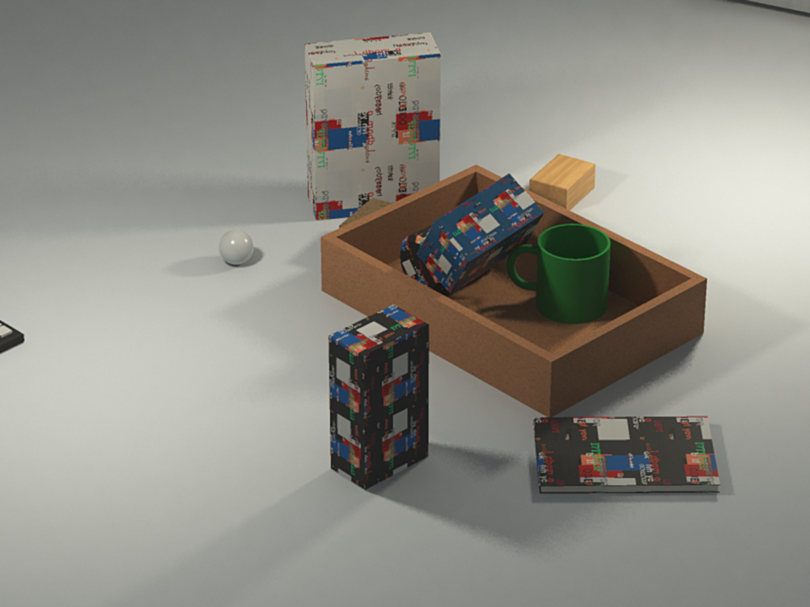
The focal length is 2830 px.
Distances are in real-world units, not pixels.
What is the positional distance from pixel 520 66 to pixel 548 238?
0.61 m

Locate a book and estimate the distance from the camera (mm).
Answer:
(625,454), 3079 mm

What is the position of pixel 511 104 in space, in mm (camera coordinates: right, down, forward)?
(143, -268, 3806)

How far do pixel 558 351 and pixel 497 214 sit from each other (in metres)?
0.23

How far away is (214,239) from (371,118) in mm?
245

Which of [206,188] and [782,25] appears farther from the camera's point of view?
[782,25]

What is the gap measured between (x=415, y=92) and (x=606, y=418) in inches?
21.73

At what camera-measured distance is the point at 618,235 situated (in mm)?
3357

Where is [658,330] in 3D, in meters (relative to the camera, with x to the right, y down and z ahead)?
(0.291, 0.031, 3.244)

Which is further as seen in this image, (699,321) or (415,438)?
(699,321)

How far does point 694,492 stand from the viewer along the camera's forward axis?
303.6 cm

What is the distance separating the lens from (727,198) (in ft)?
11.77

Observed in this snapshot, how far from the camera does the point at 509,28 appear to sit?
4007 millimetres

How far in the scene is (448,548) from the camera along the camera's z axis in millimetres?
2951

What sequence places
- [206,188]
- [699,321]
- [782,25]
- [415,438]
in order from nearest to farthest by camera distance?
1. [415,438]
2. [699,321]
3. [206,188]
4. [782,25]

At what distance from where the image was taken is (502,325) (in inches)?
130.77

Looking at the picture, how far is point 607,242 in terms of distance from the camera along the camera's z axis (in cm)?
332.1

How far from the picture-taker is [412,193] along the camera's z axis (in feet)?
11.63
